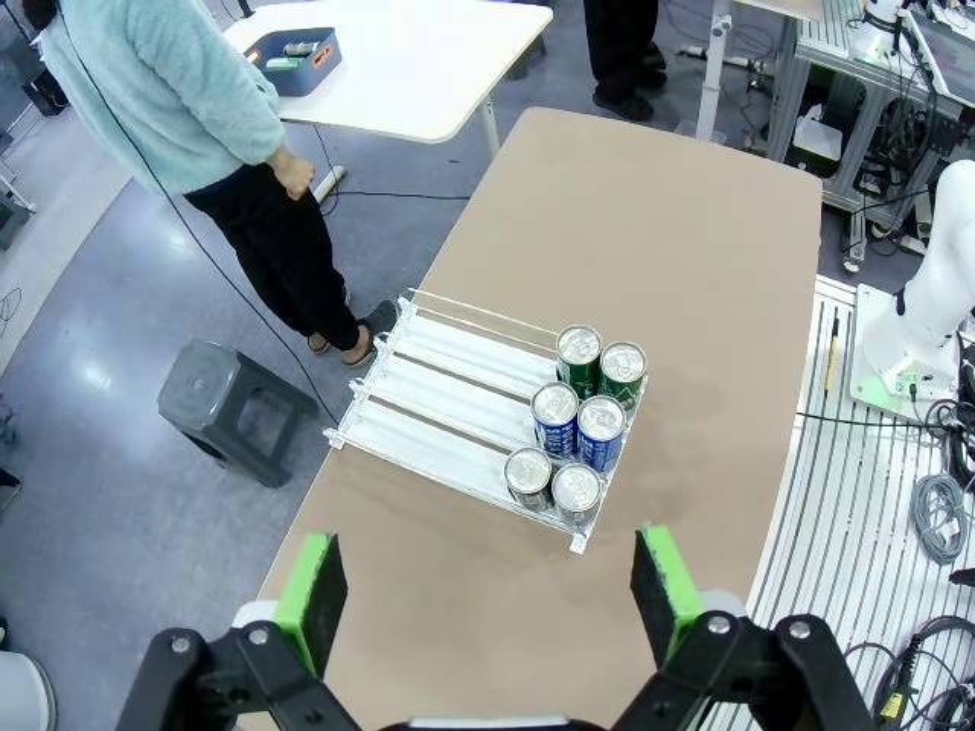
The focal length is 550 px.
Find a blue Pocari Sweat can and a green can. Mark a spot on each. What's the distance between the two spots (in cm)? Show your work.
Blue Pocari Sweat can: pixel (556, 402), depth ≈ 58.5 cm
Green can: pixel (576, 346), depth ≈ 61.3 cm
Difference in the image plane ≈ 6.7 cm
Depth difference = 61.3 − 58.5 = 2.8 cm
Straight-line distance = √(difference in the image plane² + depth difference²) = √(6.7² + 2.8²) = 7.3 cm
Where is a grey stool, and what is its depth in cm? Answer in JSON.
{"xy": [210, 381], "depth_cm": 142.4}
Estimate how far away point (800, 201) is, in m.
0.837
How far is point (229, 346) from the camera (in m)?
1.995
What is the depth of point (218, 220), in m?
1.165
